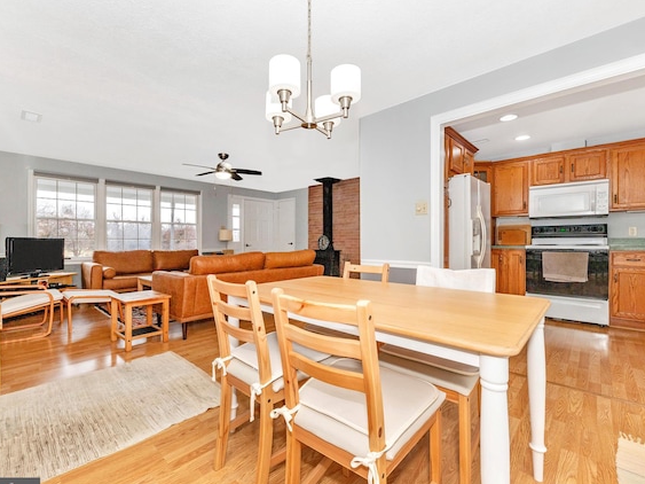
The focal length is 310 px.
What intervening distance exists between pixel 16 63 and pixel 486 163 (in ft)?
17.9

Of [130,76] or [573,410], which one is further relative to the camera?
[130,76]

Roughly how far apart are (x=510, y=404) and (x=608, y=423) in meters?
0.48

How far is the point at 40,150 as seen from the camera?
4.71 meters

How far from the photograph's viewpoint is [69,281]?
4755mm

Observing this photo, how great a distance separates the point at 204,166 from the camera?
18.0 feet

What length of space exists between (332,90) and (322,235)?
595 cm

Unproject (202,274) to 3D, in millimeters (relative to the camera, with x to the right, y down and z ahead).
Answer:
(-1300, 347, 3304)

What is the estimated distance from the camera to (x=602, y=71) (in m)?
2.03

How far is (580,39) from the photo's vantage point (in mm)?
2088

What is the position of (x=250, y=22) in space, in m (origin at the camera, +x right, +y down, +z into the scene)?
(-0.45, -1.37, 1.86)

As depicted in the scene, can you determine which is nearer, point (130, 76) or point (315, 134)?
point (130, 76)

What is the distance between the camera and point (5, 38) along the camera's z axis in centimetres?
199

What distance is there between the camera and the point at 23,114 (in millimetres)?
3268

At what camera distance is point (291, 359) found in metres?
1.00

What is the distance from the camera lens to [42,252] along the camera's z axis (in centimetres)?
447

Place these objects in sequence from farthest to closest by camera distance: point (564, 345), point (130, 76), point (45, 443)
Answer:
1. point (564, 345)
2. point (130, 76)
3. point (45, 443)

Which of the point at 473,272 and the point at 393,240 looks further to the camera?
the point at 393,240

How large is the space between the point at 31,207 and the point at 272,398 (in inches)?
240

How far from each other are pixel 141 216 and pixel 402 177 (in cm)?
560

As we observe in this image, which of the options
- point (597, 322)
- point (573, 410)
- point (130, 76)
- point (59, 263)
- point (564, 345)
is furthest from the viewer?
point (59, 263)

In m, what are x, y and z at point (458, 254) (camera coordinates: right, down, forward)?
(1.31, 0.11, 3.00)

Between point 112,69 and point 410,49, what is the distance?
2343 millimetres
